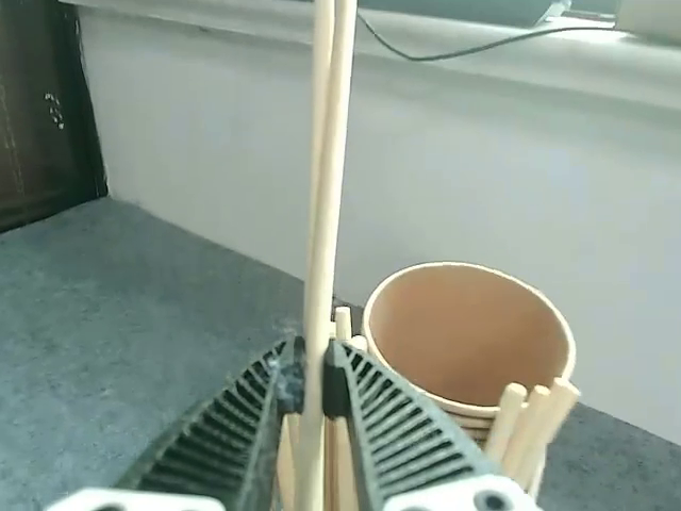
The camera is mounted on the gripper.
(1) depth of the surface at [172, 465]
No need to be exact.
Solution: 3 inches
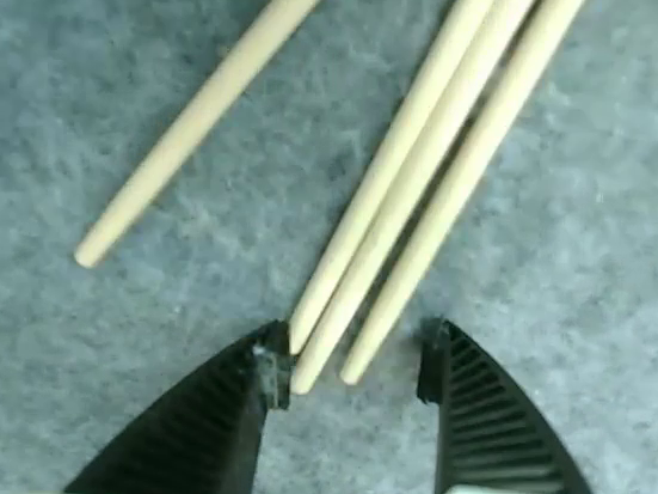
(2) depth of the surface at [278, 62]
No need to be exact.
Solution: 4 inches
